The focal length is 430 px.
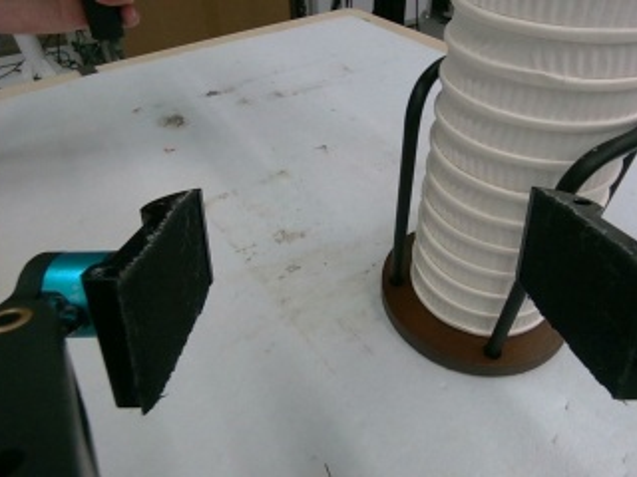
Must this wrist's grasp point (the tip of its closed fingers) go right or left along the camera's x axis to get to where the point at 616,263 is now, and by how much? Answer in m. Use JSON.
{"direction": "right", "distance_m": 0.041}

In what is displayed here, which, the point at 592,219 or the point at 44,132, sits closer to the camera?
the point at 592,219

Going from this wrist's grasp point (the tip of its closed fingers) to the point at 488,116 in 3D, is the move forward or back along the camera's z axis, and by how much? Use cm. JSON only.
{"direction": "forward", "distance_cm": 3.6}

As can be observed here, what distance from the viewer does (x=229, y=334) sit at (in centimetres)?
24.0

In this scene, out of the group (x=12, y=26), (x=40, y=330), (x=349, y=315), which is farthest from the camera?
(x=12, y=26)

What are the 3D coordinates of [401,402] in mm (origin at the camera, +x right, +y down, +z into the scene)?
(40, 79, 207)

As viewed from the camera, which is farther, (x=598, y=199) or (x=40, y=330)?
(x=598, y=199)

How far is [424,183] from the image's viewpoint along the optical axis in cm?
20.1

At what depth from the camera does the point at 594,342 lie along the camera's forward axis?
0.268 ft

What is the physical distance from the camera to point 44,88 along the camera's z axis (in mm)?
501

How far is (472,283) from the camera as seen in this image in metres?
0.198

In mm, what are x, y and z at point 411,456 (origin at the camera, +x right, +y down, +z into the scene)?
(41, 96, 189)

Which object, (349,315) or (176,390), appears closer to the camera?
(176,390)

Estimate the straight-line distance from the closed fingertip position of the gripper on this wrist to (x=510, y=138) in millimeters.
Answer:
78

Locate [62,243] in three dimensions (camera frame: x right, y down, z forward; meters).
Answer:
(-0.177, 0.003, 0.303)

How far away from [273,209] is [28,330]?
0.257 meters

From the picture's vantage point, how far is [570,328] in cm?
8.9

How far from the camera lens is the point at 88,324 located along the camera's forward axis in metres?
0.079

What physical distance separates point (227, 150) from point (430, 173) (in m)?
0.236

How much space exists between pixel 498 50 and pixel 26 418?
14.9 cm

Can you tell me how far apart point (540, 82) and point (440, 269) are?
10.0cm

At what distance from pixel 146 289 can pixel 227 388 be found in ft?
0.506

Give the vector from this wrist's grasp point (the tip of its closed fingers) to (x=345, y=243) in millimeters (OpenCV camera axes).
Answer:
(6, -3, 178)

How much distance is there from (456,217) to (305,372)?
10.8 centimetres

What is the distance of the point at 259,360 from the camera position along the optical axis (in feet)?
0.747

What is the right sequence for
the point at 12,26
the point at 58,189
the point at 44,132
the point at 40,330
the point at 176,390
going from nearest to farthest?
the point at 40,330
the point at 176,390
the point at 12,26
the point at 58,189
the point at 44,132

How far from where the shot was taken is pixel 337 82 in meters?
0.481
